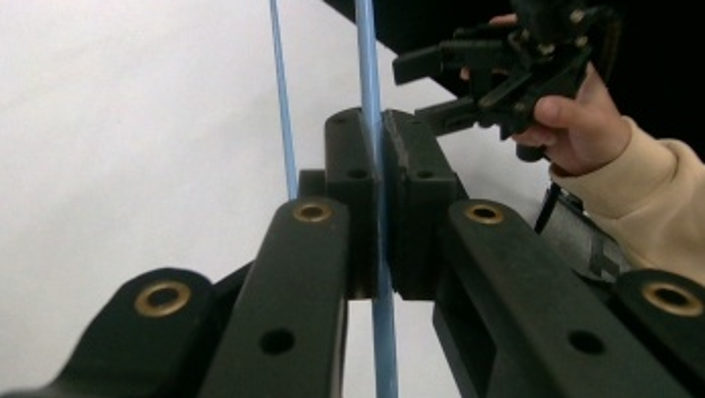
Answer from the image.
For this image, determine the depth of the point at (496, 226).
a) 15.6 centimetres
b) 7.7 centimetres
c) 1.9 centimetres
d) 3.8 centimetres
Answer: b) 7.7 centimetres
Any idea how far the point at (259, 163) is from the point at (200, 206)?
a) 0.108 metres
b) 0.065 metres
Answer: b) 0.065 metres
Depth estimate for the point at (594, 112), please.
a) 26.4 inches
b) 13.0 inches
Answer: b) 13.0 inches
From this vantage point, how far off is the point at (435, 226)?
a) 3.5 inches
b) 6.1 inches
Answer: a) 3.5 inches
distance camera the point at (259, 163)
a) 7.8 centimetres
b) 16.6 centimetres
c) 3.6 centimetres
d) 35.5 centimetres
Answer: d) 35.5 centimetres
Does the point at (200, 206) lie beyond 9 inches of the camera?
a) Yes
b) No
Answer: a) Yes
